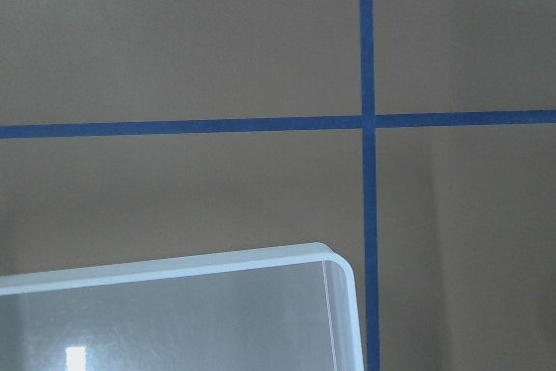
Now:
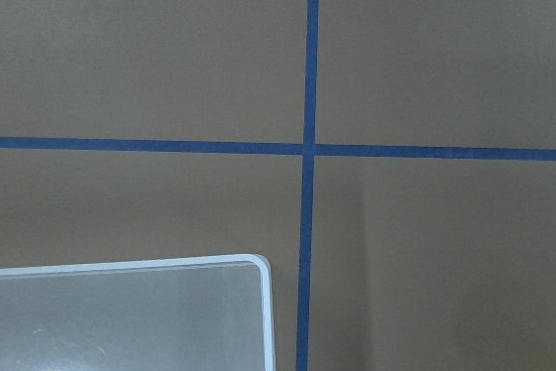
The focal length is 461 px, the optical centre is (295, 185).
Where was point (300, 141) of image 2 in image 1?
[358, 112]
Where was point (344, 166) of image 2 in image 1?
[410, 138]
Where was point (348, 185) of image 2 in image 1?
[415, 159]
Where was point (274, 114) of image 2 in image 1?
[326, 84]
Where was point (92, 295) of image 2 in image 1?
[139, 296]
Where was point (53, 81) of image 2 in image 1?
[73, 61]
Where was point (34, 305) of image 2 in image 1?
[77, 309]
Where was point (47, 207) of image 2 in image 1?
[80, 203]
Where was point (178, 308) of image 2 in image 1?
[235, 305]
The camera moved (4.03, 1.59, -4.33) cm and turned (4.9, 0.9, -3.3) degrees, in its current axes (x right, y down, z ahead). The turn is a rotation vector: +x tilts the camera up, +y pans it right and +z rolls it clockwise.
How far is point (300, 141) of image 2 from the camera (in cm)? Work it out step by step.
Match in image 1: (358, 112)
Lens distortion: small
With the camera's turn undone = (358, 112) rotated by (-4.9, -0.9, 3.3) degrees = (353, 156)
Parallax in x = 353 - 300 = 53 px
Pixels from centre = 353 - 295 = 58 px
Depth = (focal length × move right - pixels from centre × move ahead) / parallax = (461 × 4.03 - 58 × (-4.33)) / 53 = (1857.83 - (-251.14)) / 53 = 2108.97 / 53 = 39.8 cm
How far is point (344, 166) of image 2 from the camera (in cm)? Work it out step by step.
Match in image 1: (410, 138)
Lens distortion: small
With the camera's turn undone = (410, 138) rotated by (-4.9, -0.9, 3.3) degrees = (403, 184)
Parallax in x = 403 - 344 = 59 px
Pixels from centre = 403 - 295 = 108 px
Depth = (focal length × move right - pixels from centre × move ahead) / parallax = (461 × 4.03 - 108 × (-4.33)) / 59 = (1857.83 - (-467.64)) / 59 = 2325.47 / 59 = 39.4 cm
